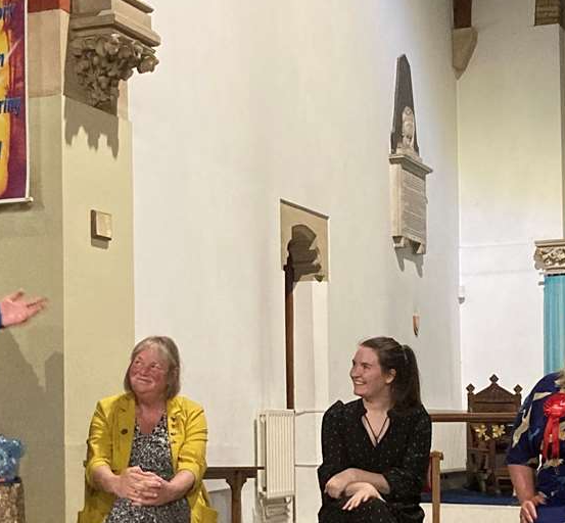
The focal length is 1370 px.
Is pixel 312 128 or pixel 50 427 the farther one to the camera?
pixel 312 128

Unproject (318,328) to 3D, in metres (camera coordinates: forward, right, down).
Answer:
(10.32, 0.27, 0.50)

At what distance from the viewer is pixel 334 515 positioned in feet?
14.1

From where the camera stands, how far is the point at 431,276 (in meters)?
13.2

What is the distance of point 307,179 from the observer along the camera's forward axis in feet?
33.0

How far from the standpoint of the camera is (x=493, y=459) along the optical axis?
1181cm

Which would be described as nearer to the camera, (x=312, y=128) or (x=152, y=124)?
(x=152, y=124)

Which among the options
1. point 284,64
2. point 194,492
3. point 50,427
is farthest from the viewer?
point 284,64

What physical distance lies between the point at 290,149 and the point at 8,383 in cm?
374

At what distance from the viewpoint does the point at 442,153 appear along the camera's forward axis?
45.3 feet

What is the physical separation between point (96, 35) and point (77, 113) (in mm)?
391

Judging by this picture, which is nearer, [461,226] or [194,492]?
[194,492]

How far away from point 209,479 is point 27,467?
188 centimetres

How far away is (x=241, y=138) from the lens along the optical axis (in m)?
8.89

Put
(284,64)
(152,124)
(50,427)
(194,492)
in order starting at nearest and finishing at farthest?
(194,492), (50,427), (152,124), (284,64)

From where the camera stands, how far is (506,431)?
11876 millimetres

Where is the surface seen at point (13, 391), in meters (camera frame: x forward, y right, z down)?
(6.49, -1.27, 0.62)

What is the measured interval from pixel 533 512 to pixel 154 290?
3.79m

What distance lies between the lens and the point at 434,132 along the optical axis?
13.6m

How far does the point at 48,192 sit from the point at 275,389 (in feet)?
10.7

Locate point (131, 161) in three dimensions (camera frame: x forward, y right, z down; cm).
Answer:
(728, -79, -52)

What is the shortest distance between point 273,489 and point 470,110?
649 cm

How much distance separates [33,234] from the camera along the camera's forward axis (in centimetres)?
653
